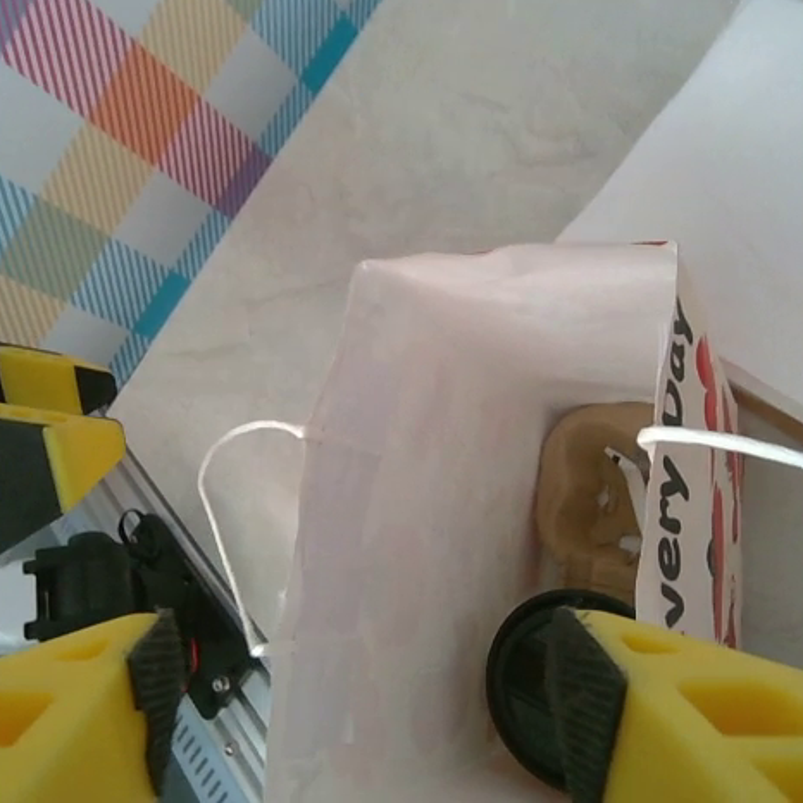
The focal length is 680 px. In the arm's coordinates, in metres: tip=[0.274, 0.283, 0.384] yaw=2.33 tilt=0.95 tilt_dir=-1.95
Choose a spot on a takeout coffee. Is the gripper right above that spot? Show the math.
Takeout coffee: at (519, 674)
Spot straight below the gripper: (685, 650)
Gap right in the picture ≈ -0.060 m
Gap up in the picture ≈ -0.009 m
Picture right, in the arm's axes = (cos(yaw), sin(yaw)) = (cos(2.33), sin(2.33)) = (-0.688, 0.725)
Picture up, in the arm's axes = (-sin(yaw), cos(yaw)) = (-0.725, -0.688)
Move = gap right × picture right + gap up × picture up = -0.060 × (-0.688, 0.725) + (-0.009) × (-0.725, -0.688) = (0.048, -0.037) m
New position = tip + move = (0.274, 0.283) + (0.048, -0.037) = (0.322, 0.246) m
Length of the move = √(0.048² + (-0.037)²) = 0.061 m
Lined up (within 0.02 m)? 0.061 ≥ 0.02, so no
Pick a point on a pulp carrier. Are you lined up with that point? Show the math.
Pulp carrier: at (593, 495)
Spot straight below the gripper: (685, 650)
Gap right in the picture ≈ -0.037 m
Gap up in the picture ≈ 0.093 m
Picture right, in the arm's axes = (cos(yaw), sin(yaw)) = (cos(2.33), sin(2.33)) = (-0.688, 0.725)
Picture up, in the arm's axes = (-sin(yaw), cos(yaw)) = (-0.725, -0.688)
Move = gap right × picture right + gap up × picture up = -0.037 × (-0.688, 0.725) + 0.093 × (-0.725, -0.688) = (-0.042, -0.091) m
New position = tip + move = (0.274, 0.283) + (-0.042, -0.091) = (0.232, 0.192) m
Length of the move = √((-0.042)² + (-0.091)²) = 0.100 m
Lined up (within 0.02 m)? 0.100 ≥ 0.02, so no
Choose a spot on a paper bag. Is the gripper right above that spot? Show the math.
Paper bag: at (395, 495)
Spot straight below the gripper: (685, 650)
Gap right in the picture ≈ -0.087 m
Gap up in the picture ≈ 0.066 m
Picture right, in the arm's axes = (cos(yaw), sin(yaw)) = (cos(2.33), sin(2.33)) = (-0.688, 0.725)
Picture up, in the arm's axes = (-sin(yaw), cos(yaw)) = (-0.725, -0.688)
Move = gap right × picture right + gap up × picture up = -0.087 × (-0.688, 0.725) + 0.066 × (-0.725, -0.688) = (0.012, -0.108) m
New position = tip + move = (0.274, 0.283) + (0.012, -0.108) = (0.286, 0.175) m
Length of the move = √(0.012² + (-0.108)²) = 0.109 m
Lined up (within 0.02 m)? 0.109 ≥ 0.02, so no
